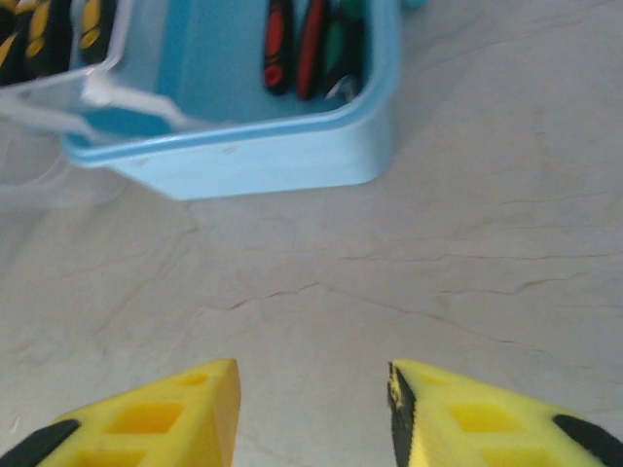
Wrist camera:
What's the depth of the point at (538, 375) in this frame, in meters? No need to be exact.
0.15 meters
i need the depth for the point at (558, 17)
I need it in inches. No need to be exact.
8 inches
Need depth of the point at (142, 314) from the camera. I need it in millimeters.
220 millimeters
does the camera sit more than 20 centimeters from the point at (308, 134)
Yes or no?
no
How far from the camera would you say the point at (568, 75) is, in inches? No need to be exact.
7 inches
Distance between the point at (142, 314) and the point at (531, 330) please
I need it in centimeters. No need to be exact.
20 centimeters
